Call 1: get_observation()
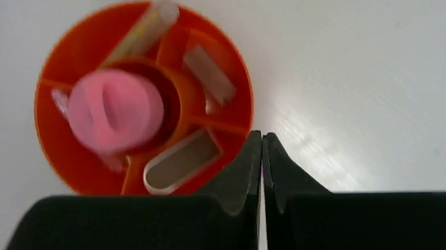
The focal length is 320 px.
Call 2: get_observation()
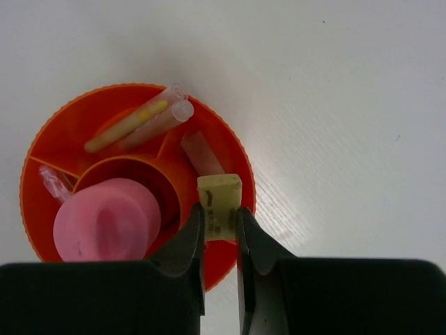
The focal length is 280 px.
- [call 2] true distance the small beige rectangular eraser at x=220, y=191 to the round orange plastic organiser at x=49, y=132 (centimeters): 12.1
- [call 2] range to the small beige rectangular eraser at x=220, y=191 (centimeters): 13.0
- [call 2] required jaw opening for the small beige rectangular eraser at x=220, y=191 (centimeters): 1.8
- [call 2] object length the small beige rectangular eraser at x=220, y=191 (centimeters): 3.4
